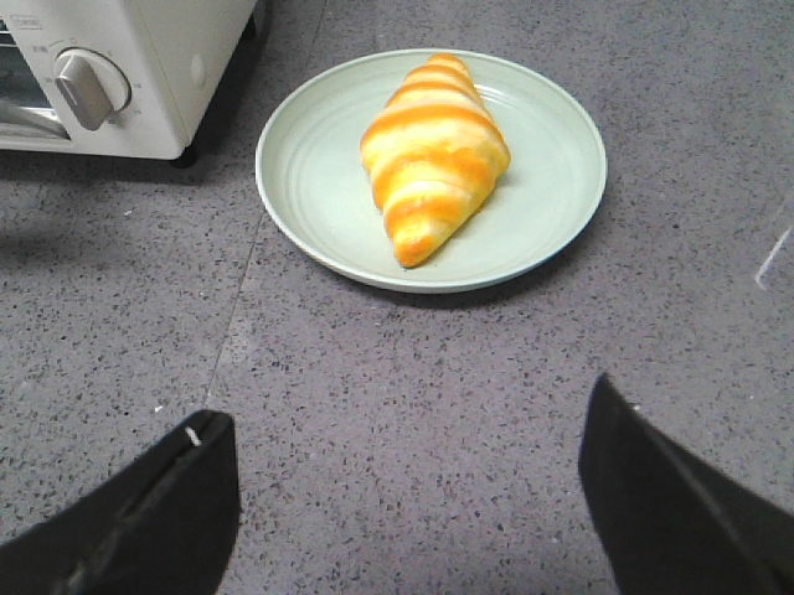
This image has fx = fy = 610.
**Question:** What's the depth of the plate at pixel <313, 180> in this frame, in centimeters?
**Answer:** Roughly 36.6 centimeters.

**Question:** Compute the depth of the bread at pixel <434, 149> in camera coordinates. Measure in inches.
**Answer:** Roughly 12.7 inches.

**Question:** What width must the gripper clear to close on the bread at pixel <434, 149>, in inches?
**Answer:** Roughly 3.4 inches.

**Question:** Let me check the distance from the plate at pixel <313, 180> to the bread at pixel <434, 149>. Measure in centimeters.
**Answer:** Roughly 8.3 centimeters.

